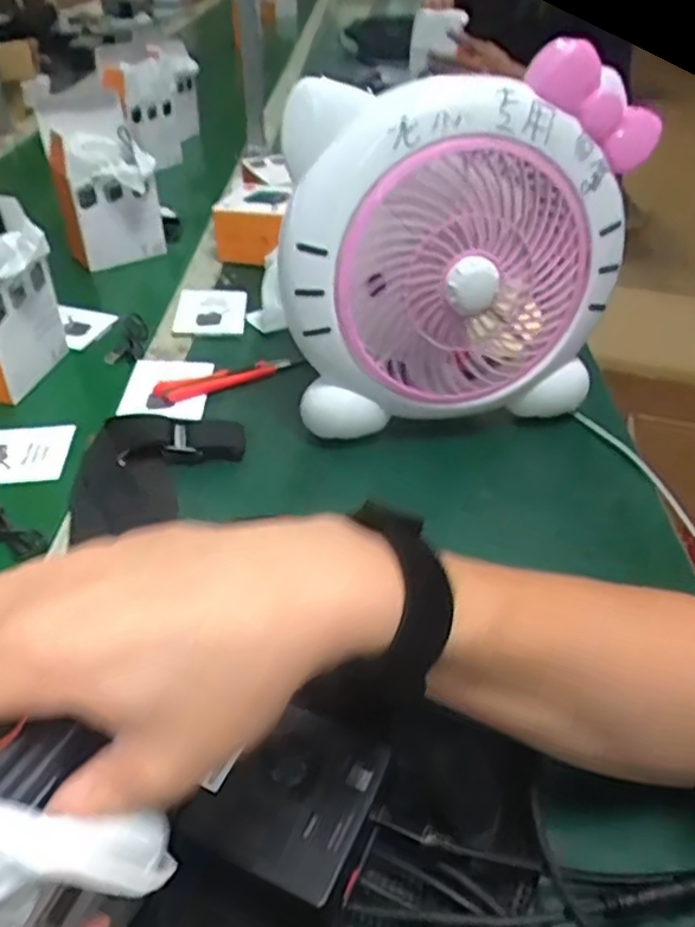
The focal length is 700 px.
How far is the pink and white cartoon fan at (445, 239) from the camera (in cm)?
52.7
